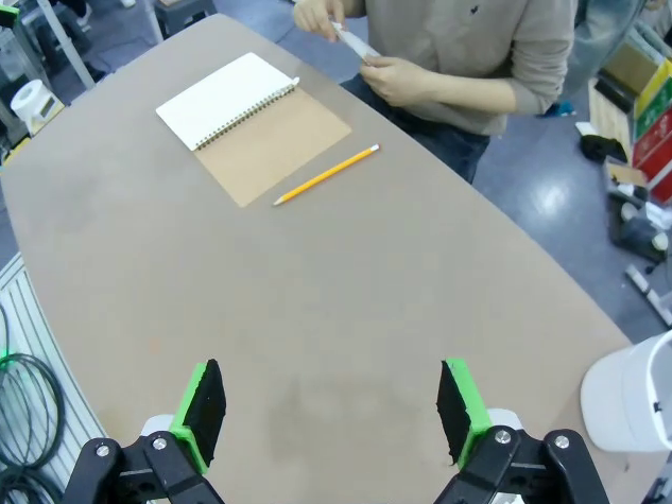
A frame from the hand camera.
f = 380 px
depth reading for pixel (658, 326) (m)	1.332
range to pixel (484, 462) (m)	0.078
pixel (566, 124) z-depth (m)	1.781
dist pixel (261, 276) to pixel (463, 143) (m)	0.540
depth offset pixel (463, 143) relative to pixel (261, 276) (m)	0.299
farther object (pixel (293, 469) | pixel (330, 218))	pixel (330, 218)
